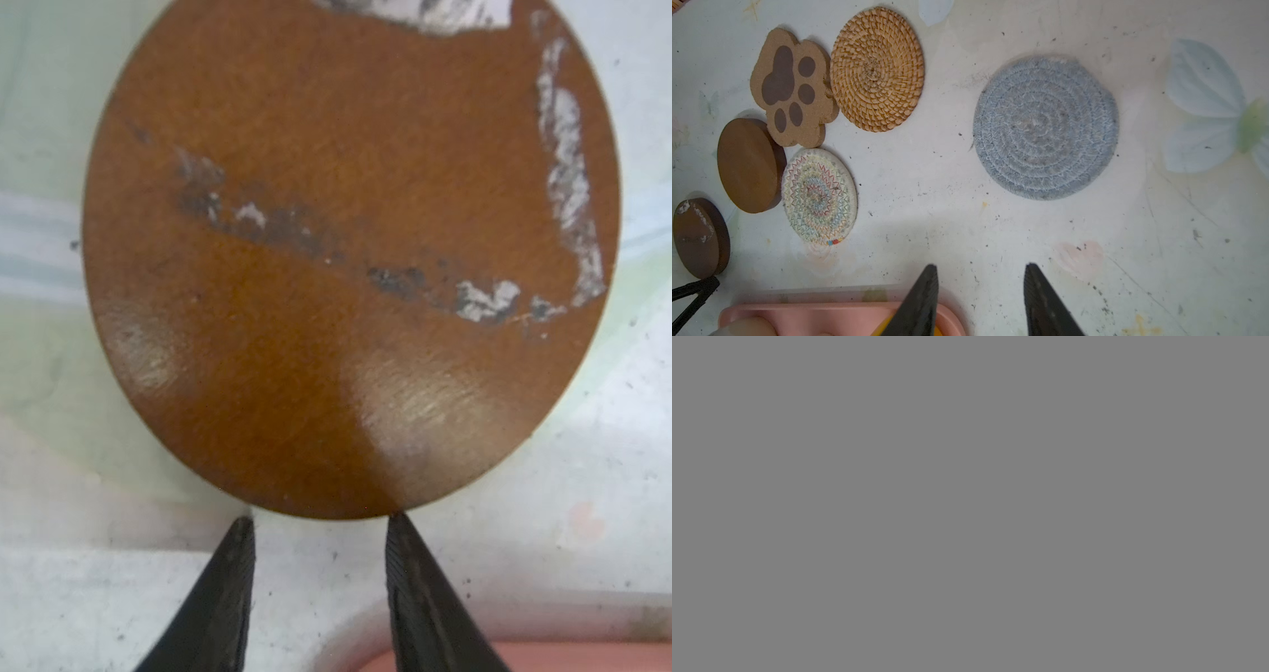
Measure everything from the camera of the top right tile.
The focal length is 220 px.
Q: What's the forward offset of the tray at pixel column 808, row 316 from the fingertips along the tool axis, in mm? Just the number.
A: 96
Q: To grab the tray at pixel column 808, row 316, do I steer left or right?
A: left
